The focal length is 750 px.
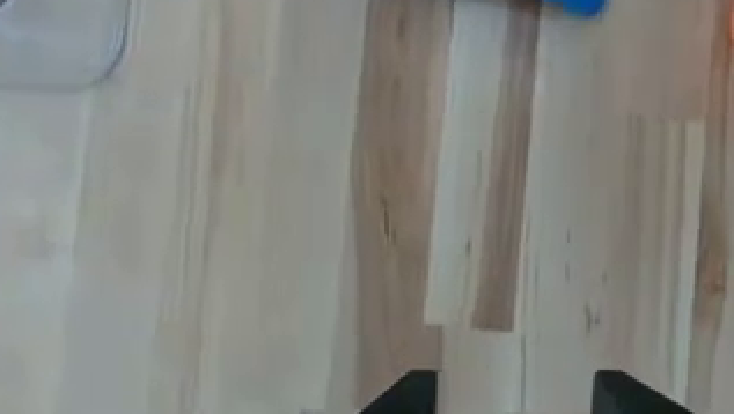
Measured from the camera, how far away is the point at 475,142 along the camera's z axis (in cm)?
37.9

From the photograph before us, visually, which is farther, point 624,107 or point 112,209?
point 112,209

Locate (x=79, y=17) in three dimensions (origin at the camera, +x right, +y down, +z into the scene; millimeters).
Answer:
(-145, -96, 413)

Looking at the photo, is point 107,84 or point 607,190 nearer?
point 607,190

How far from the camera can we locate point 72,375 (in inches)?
15.18

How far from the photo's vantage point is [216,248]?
1.268 feet

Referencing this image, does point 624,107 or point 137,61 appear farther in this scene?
point 137,61

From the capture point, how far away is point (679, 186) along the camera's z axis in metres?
0.36

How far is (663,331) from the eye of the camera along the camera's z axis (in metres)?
0.35

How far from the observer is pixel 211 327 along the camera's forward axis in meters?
0.38

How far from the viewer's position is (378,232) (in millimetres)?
378

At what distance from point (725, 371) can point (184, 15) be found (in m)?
0.33

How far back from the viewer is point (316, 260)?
1.245ft

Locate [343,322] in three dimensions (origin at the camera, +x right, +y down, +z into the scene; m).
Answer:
(-0.011, 0.058, 0.373)

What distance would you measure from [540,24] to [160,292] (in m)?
0.23

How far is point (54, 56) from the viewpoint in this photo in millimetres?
412

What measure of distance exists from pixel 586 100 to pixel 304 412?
0.21m

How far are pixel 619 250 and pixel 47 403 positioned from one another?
0.967 feet

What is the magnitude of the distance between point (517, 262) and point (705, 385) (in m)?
0.11

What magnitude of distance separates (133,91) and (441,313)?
19.3 cm

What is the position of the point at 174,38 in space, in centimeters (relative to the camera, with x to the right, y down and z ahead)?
(-9.6, -8.5, 40.6)
